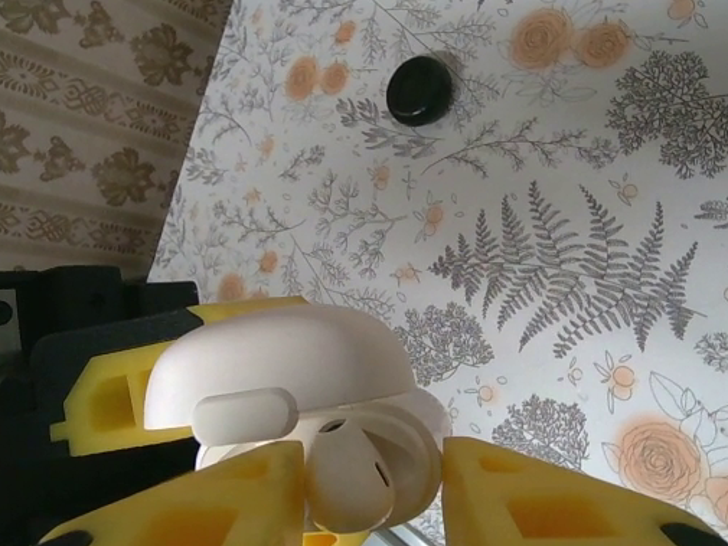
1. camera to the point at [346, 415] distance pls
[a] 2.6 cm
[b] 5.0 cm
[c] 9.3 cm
c
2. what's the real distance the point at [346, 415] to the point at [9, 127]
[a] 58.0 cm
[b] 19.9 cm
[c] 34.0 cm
a
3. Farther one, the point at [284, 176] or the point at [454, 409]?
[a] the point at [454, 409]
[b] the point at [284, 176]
b
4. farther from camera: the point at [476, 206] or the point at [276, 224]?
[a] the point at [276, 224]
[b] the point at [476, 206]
a
